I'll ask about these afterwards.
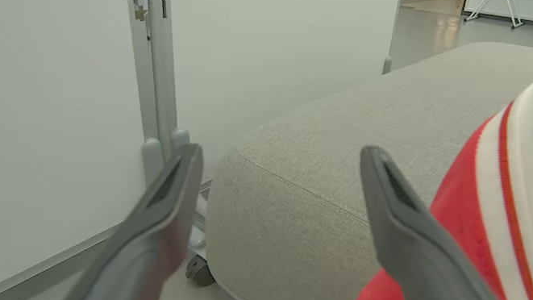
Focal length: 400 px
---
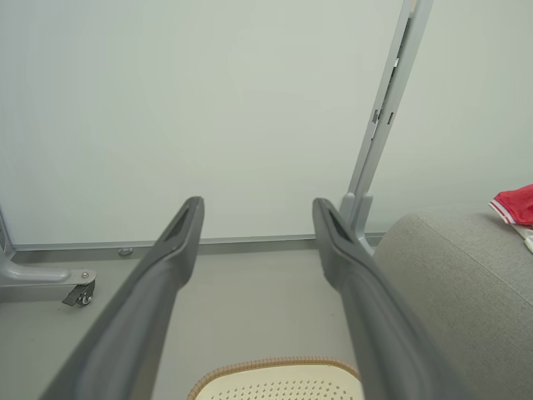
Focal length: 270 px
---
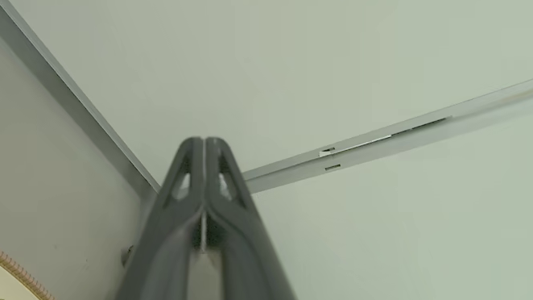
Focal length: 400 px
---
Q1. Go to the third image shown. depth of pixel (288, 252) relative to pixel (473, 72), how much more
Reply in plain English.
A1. Around 32.5 centimeters deeper.

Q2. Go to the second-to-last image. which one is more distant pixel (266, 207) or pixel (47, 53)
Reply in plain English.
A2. pixel (266, 207)

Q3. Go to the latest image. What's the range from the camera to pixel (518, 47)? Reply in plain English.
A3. 75.4 centimeters.

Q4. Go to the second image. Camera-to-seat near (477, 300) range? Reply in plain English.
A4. Around 43.7 centimeters.

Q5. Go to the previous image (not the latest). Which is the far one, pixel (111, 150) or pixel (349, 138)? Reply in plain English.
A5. Pixel (349, 138) is further.

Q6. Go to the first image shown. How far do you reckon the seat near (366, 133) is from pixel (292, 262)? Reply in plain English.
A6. They're about 19.5 centimeters apart.

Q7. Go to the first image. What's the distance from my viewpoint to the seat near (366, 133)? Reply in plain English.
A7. 52.4 centimeters, roughly.

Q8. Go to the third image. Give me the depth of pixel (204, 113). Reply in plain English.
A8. I'd estimate 78.2 centimeters.

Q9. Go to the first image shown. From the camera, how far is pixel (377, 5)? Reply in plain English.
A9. 118.3 centimeters.

